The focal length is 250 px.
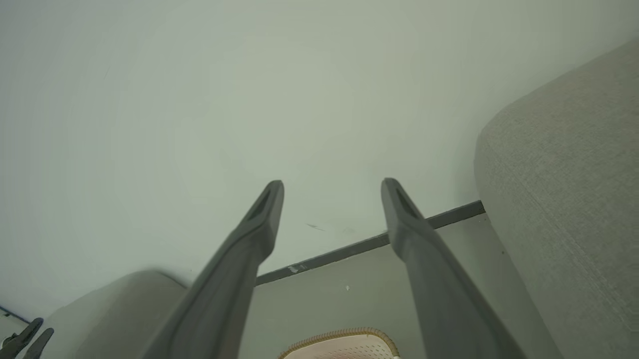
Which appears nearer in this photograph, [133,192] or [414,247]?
[414,247]

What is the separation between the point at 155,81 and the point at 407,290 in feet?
2.56

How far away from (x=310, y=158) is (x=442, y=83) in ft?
1.07

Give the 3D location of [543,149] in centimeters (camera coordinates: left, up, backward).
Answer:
(-24.7, 3.1, -27.0)

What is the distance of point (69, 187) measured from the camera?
837 mm

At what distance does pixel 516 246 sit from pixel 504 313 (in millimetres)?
266

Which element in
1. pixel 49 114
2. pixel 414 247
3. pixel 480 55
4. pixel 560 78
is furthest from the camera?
pixel 49 114

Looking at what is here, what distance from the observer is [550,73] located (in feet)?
1.42

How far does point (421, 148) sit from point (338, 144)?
186mm

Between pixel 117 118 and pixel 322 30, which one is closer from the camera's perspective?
pixel 322 30

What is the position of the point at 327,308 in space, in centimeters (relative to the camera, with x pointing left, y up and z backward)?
(-2.0, -38.2, -72.4)

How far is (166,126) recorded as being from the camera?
2.067 feet

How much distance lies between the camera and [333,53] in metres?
0.47

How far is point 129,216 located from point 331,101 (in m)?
0.84

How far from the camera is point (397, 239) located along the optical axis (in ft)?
0.28

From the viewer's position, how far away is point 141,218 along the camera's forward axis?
0.87 metres

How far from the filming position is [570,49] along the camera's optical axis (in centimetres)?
40.4

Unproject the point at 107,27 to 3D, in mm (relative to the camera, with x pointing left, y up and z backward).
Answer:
(446, 314, -498)

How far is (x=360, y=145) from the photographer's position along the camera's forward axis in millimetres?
580

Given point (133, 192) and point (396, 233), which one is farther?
point (133, 192)

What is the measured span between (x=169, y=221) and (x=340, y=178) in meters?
0.63

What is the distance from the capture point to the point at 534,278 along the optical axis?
273 mm

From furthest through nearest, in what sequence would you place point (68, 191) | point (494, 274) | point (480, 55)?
point (68, 191)
point (494, 274)
point (480, 55)
